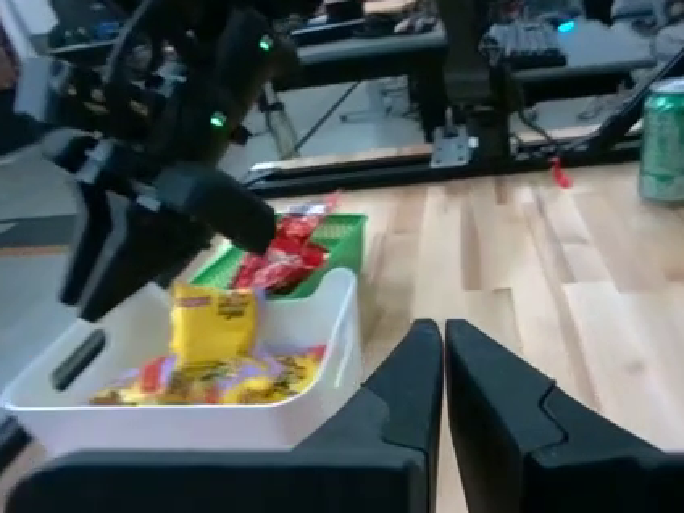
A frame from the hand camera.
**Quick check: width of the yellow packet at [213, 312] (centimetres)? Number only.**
5.7

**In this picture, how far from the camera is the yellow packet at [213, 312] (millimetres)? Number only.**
372

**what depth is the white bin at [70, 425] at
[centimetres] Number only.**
28.9

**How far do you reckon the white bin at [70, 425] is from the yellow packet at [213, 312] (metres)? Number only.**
0.112

